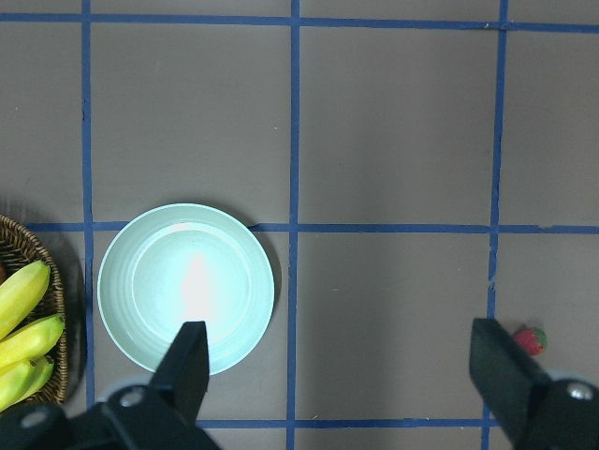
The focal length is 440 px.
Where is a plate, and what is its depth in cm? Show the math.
Position in the image: (183, 262)
Endpoints: (97, 282), (273, 293)
Size in the image = √((273 − 97)² + (293 − 282)²) = 176 px
Real size ≈ 19.6 cm
Depth = focal length × real size / size in the image = 440 × 19.6 / 176 = 49.0 cm
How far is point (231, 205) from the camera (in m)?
0.511
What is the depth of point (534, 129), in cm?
51.5
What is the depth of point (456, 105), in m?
0.511
